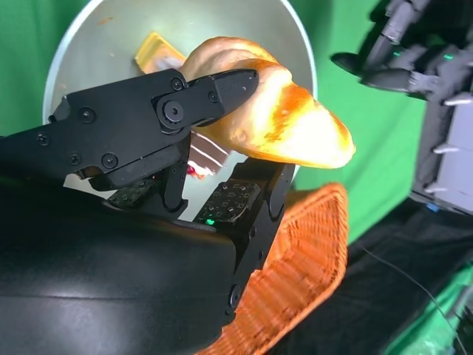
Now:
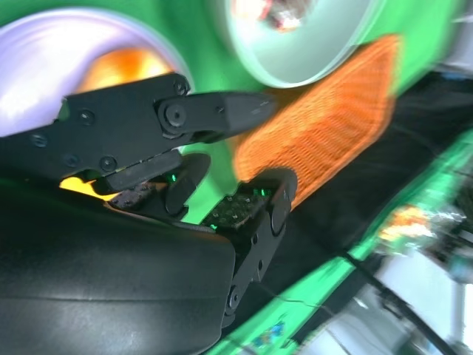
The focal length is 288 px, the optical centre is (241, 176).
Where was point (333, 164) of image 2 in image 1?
[282, 327]
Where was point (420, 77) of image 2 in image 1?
[399, 205]
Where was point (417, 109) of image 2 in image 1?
[400, 240]
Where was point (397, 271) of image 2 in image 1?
out of view
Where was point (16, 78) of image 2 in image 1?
out of view
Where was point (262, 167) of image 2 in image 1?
hidden
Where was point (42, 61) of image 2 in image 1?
out of view
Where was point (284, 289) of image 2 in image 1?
out of view
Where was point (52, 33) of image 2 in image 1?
out of view
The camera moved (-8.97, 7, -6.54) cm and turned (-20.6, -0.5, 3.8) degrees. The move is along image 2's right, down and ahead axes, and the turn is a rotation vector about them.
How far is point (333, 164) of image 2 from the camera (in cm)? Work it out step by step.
In image 1: (282, 327)
Lens distortion: small
Corrected for the turn = (282, 327) rotated by (20.6, 0.5, -3.8) degrees = (286, 209)
Disparity in x = 286 - 333 = -47 px
Pixels from centre = 286 - 241 = 45 px
Depth = (focal length · move right - pixels from centre · move ahead) / disparity = (288 · (-8.97) - 45 · (-6.54)) / (-47) = (-2583.36 - (-294.3)) / (-47) = -2289.06 / (-47) = 48.7 cm
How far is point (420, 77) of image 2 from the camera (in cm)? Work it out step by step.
In image 1: (399, 205)
Lens distortion: small
Corrected for the turn = (399, 205) rotated by (20.6, 0.5, -3.8) degrees = (406, 88)
Disparity in x = 406 - 420 = -14 px
Pixels from centre = 406 - 241 = 165 px
Depth = (focal length · move right - pixels from centre · move ahead) / disparity = (288 · (-8.97) - 165 · (-6.54)) / (-14) = (-2583.36 - (-1079.1)) / (-14) = -1504.26 / (-14) = 107.4 cm
